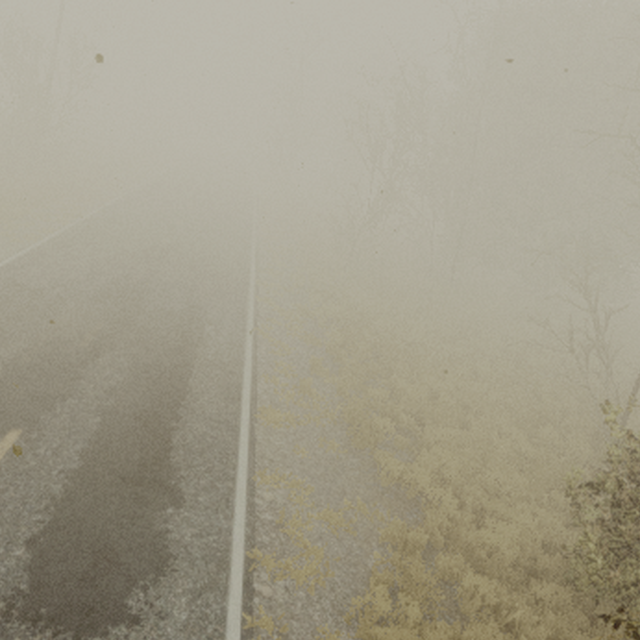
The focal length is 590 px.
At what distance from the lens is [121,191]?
33180 millimetres

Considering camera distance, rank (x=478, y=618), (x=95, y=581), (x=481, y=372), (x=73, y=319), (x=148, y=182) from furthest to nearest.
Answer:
(x=148, y=182) → (x=481, y=372) → (x=73, y=319) → (x=478, y=618) → (x=95, y=581)

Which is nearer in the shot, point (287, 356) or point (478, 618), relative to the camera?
point (478, 618)

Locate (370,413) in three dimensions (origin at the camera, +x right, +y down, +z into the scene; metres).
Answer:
(1.08, 1.86, 12.88)

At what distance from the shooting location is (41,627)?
22.3ft

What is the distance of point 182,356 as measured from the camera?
1394 centimetres

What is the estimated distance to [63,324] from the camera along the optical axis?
1388 centimetres

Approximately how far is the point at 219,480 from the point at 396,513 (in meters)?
3.10

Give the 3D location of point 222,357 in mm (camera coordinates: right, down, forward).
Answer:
(-2314, 808, 14515)

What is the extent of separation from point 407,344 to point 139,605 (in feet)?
42.8

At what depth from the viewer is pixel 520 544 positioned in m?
10.4

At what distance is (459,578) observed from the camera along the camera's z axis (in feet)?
30.1

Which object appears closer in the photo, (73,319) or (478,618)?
(478,618)

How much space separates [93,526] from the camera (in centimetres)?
833

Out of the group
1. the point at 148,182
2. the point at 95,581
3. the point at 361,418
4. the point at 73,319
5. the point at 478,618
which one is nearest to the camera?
the point at 95,581

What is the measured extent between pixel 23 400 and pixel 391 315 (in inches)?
521

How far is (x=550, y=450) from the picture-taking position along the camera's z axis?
1432cm

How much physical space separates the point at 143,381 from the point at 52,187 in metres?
18.5

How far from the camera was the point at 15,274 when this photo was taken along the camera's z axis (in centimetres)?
1634

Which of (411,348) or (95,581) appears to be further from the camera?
(411,348)

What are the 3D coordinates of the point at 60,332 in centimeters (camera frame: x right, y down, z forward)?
(-579, 18, 1346)
